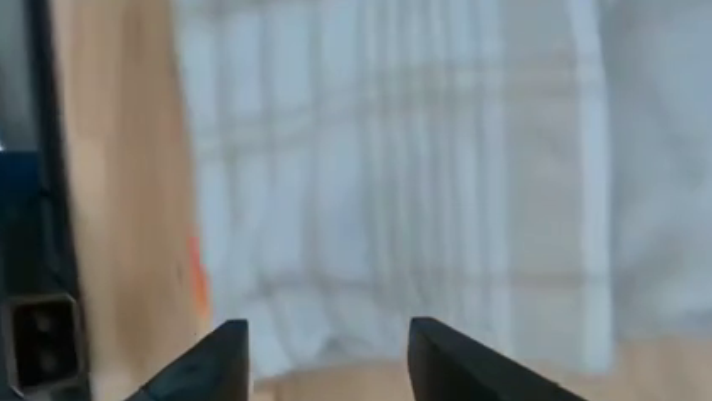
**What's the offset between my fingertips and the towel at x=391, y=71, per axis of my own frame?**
Right 3.1 cm, then up 4.8 cm, then forward 11.4 cm

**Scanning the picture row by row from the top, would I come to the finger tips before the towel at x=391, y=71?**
No

